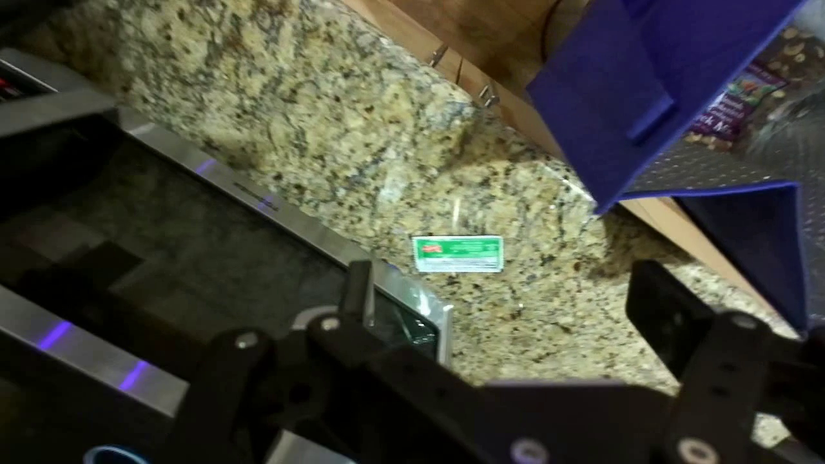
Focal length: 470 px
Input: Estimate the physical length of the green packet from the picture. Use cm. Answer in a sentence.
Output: That's around 9.4 centimetres.
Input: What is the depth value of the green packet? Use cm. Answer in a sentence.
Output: The depth is 50.3 centimetres.
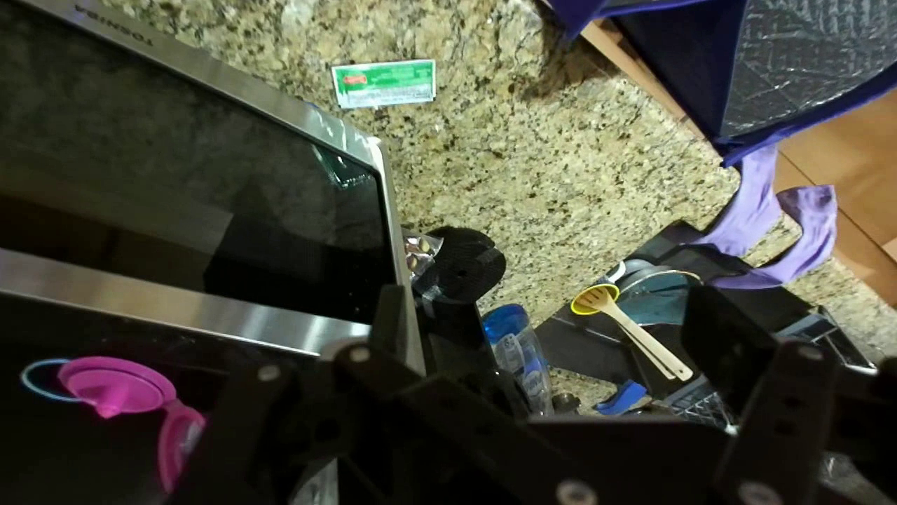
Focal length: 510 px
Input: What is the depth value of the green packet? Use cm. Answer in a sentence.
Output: The depth is 47.8 centimetres.
